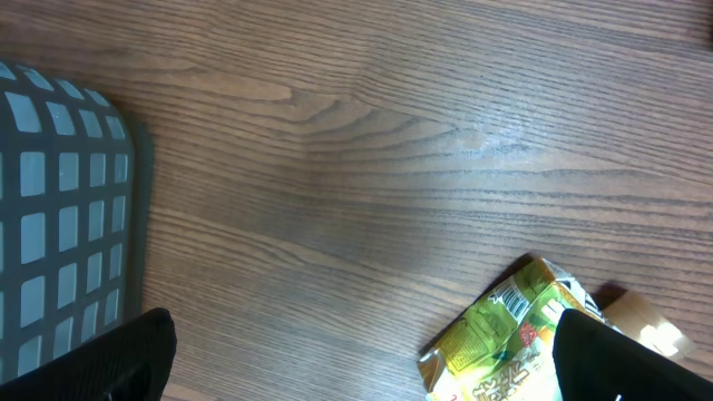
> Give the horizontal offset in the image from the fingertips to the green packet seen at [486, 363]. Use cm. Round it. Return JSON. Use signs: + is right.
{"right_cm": 9}
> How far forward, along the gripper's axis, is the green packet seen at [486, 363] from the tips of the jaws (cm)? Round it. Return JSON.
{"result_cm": 11}
